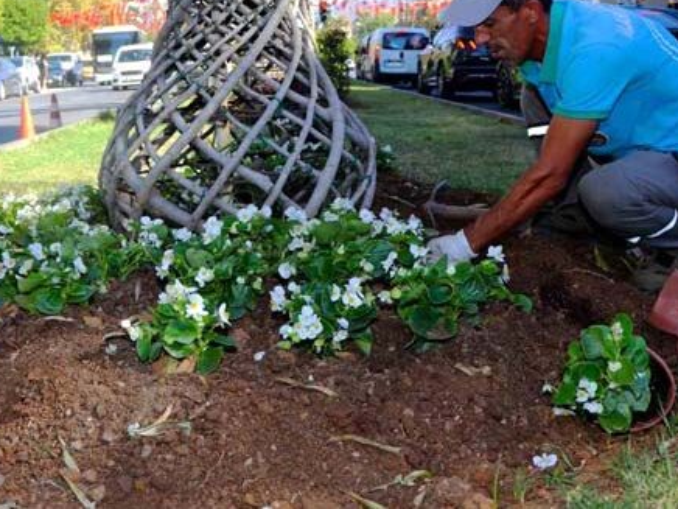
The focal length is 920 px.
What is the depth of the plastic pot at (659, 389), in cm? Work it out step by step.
Edge pixels: (653, 348), (634, 433)
Physical size ≈ 21.2 cm
Size in pixels = sqrt((653 - 634)^2 + (433 - 348)^2) = 87 px
Depth = focal length * physical size / size in pixels = 920 * 21.2 / 87 = 224.2 cm
